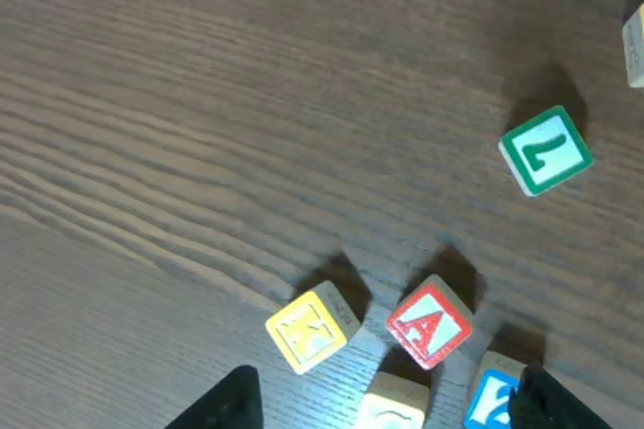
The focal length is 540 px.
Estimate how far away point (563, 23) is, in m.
0.255
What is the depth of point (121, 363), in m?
0.302
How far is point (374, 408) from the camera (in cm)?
24.5
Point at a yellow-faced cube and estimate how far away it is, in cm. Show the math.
Position in the image: (314, 325)
Edges: (279, 349), (348, 304)
Apparent size = sqrt((348 - 279)^2 + (349 - 304)^2) = 82 px
Real size: about 4.0 cm
Depth = focal length * real size / apparent size = 540 * 4.0 / 82 = 26.3 cm
